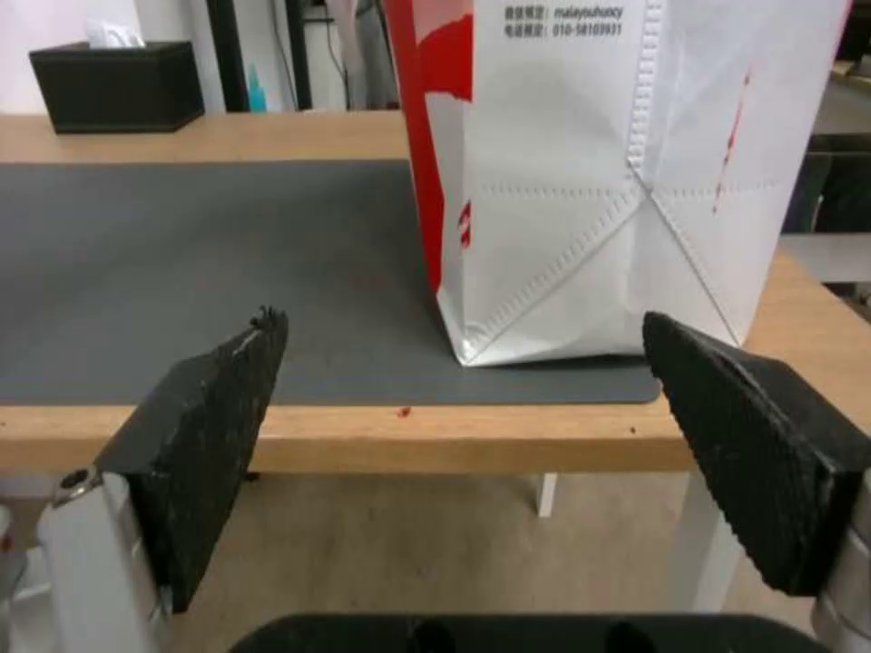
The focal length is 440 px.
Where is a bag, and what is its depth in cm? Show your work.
Position in the image: (562, 182)
Opposite edges: (415, 183), (795, 183)
Apparent size = 795 - 415 = 380 px
True size ≈ 23.0 cm
Depth = focal length · true size / apparent size = 440 · 23.0 / 380 = 26.6 cm
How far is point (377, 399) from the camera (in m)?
0.288
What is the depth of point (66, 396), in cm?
29.4
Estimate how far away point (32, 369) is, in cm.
31.3
